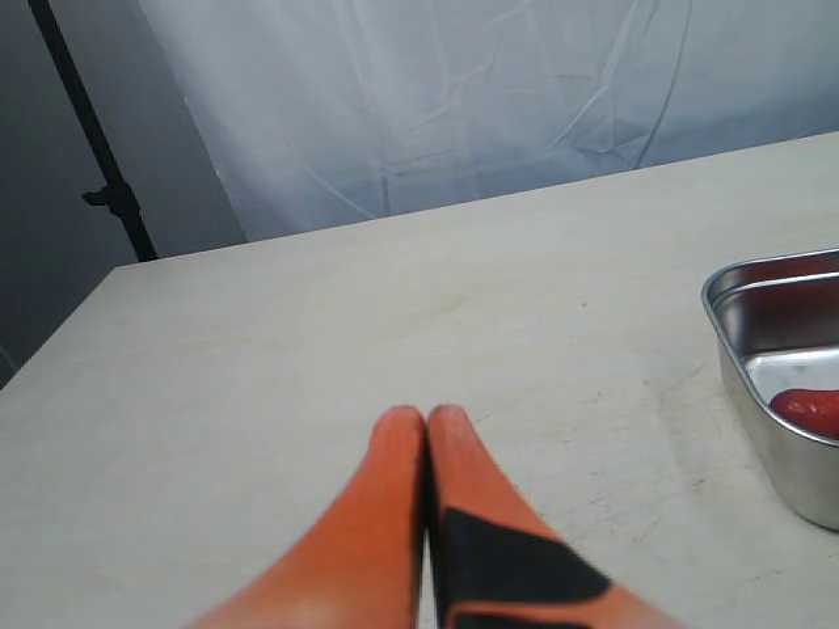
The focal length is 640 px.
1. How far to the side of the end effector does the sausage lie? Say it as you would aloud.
Right by one hundred ninety-seven millimetres.
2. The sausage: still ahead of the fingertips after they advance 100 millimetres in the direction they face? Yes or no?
Yes.
